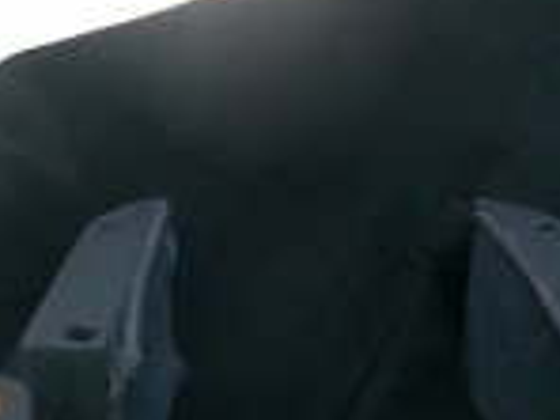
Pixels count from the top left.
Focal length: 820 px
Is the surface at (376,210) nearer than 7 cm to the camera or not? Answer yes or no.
no
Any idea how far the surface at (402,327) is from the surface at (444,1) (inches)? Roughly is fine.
3 in
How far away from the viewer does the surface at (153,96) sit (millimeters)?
128 mm
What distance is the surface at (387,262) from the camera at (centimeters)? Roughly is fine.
12 cm
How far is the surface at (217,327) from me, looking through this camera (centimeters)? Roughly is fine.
11 cm
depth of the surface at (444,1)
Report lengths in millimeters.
156 mm
